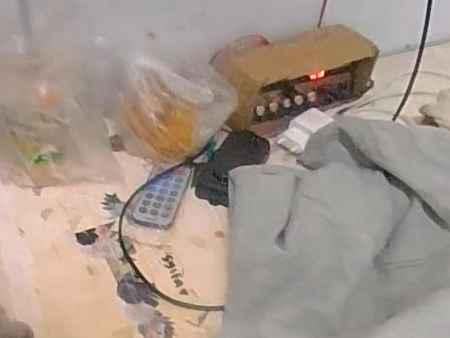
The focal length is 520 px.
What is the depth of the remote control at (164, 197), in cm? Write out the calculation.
Edges: (184, 165), (157, 228)
Actual size parallel to the image plane ~ 6.9 cm
Size in pixels = sqrt((184 - 157)**2 + (228 - 165)**2) = 69 px
Depth = focal length * actual size / size in pixels = 520 * 6.9 / 69 = 52.0 cm
